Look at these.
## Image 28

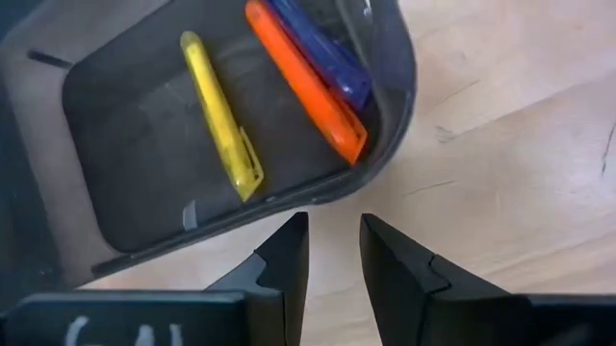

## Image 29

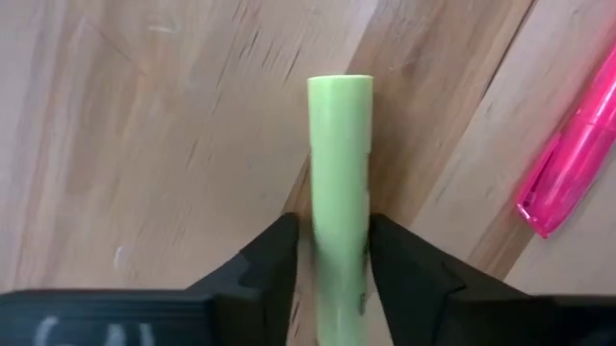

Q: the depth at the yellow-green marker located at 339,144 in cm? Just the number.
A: 7.7
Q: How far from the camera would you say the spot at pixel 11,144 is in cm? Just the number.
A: 8.9
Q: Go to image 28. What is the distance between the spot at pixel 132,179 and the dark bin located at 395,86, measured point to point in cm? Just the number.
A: 15.3
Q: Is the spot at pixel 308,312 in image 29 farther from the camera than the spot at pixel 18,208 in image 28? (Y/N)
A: N.
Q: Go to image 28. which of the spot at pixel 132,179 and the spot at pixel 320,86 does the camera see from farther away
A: spot at pixel 132,179
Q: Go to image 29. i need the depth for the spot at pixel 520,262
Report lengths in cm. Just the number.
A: 10.6
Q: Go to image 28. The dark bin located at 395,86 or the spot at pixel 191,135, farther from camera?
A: spot at pixel 191,135
